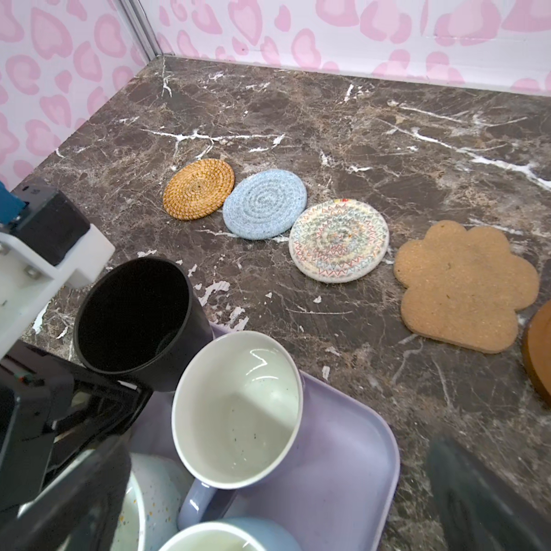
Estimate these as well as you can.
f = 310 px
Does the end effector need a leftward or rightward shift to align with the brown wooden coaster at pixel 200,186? left
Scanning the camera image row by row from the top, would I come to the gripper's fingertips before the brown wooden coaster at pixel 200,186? no
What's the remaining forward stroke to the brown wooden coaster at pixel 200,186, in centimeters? 37.8
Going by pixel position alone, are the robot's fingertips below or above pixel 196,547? above
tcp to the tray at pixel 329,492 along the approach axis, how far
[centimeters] 7.7
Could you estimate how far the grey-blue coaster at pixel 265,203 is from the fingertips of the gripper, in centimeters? 32.2
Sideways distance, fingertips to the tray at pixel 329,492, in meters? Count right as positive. 0.042
